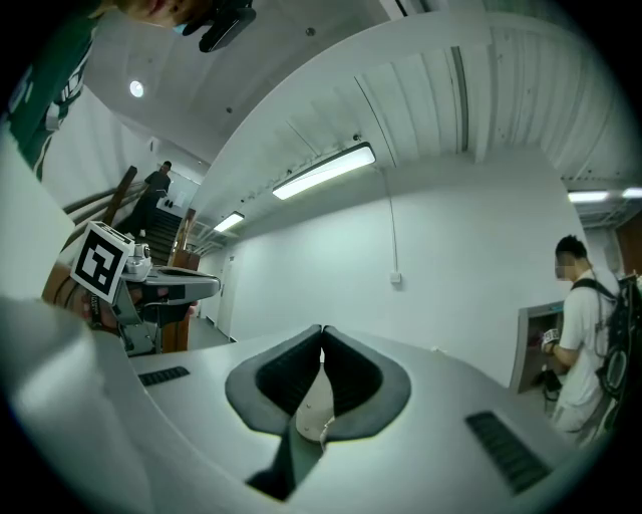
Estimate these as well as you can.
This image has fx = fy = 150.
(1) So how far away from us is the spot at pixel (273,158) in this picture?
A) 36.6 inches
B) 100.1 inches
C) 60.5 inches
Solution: C)
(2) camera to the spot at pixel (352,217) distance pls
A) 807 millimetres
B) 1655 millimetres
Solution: B)
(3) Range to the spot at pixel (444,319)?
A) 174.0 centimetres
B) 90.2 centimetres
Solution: B)
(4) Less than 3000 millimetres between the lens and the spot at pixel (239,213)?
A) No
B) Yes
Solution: B)
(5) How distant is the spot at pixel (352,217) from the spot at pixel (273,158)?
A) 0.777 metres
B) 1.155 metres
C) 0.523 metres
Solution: B)
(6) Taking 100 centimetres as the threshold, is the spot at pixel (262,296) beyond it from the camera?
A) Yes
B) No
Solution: A)
